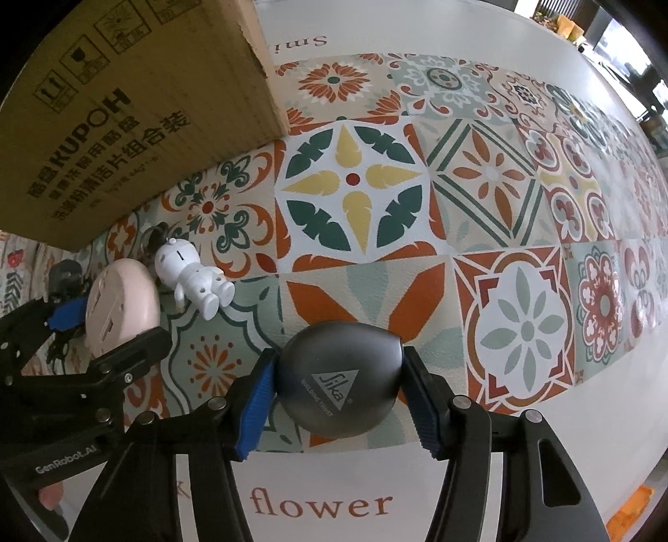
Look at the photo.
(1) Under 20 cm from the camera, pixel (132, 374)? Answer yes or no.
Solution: Yes.
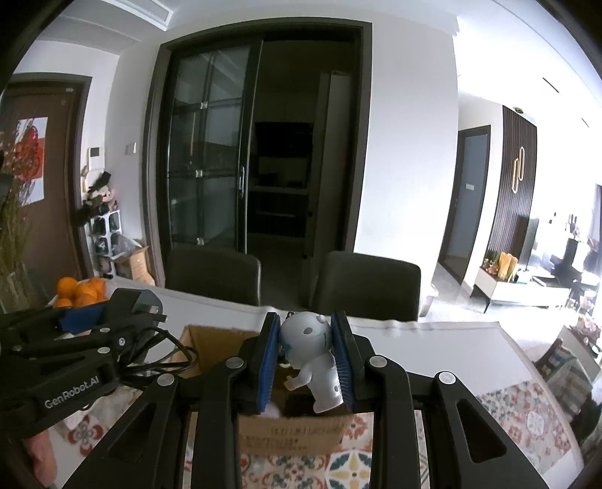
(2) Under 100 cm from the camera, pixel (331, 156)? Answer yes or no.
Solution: No.
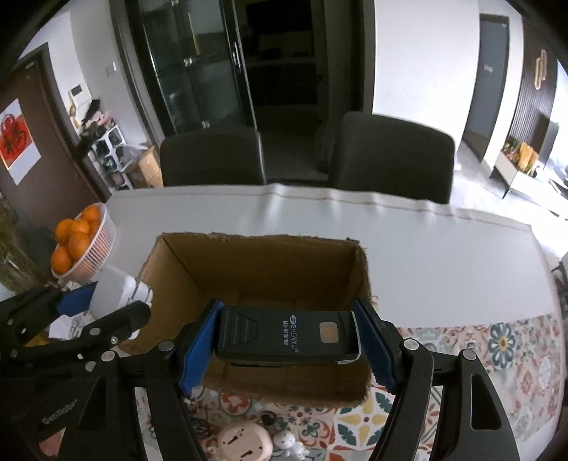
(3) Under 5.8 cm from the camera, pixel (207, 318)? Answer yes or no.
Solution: No.
